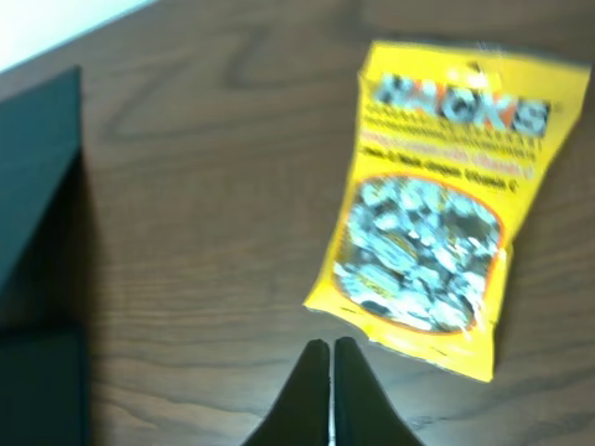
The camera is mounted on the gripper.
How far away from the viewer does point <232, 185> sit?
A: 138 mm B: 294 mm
B: 294 mm
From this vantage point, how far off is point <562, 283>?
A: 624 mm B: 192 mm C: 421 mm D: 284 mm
B: 192 mm
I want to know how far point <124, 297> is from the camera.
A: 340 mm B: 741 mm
A: 340 mm
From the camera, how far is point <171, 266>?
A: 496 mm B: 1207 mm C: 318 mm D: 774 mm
C: 318 mm
